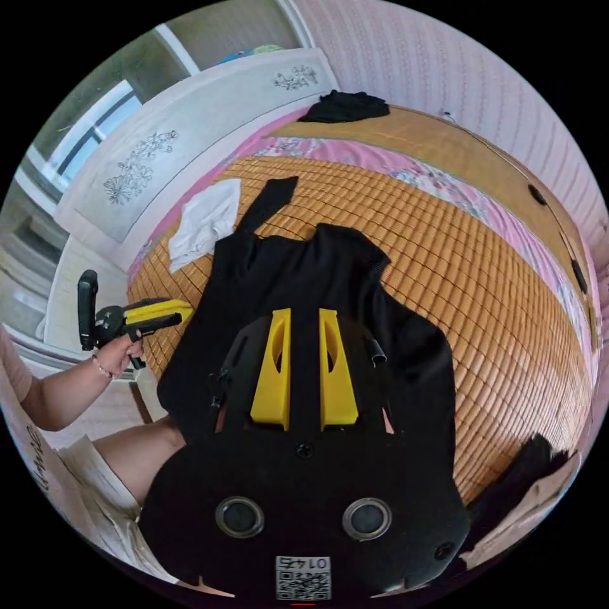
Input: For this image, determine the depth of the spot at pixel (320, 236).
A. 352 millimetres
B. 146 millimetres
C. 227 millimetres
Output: A
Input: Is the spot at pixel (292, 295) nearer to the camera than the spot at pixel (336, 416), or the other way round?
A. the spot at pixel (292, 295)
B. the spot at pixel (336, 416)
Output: B
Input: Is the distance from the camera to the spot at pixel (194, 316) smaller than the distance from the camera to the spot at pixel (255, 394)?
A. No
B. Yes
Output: A
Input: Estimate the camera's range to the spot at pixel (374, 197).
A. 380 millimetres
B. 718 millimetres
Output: A
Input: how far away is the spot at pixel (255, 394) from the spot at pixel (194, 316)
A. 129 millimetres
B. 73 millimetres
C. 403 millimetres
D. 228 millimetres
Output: C
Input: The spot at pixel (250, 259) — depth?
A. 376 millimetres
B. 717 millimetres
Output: A
